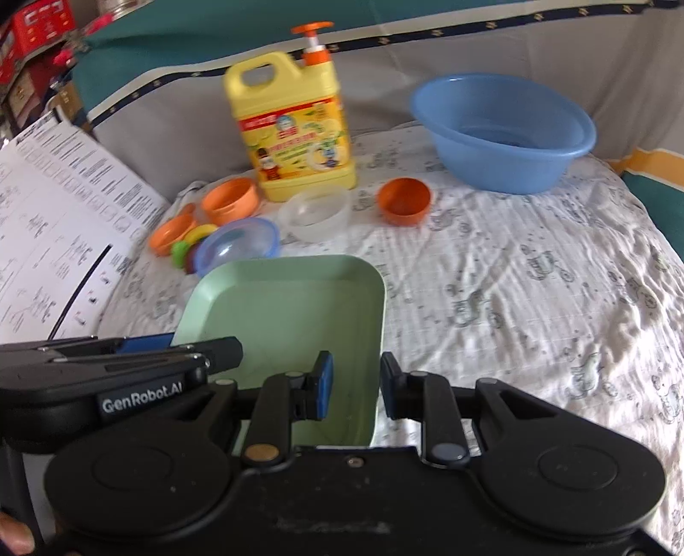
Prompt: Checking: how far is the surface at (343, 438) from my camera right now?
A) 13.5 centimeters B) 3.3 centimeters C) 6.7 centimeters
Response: A)

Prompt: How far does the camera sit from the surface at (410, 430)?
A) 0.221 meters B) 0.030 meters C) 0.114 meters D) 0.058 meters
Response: A)

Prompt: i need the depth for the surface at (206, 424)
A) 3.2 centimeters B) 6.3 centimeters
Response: B)

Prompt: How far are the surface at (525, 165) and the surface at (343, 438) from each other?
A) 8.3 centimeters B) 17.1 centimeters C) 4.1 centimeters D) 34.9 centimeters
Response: D)

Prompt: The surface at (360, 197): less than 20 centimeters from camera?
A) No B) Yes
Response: A)

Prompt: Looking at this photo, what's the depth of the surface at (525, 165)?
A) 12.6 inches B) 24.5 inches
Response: A)

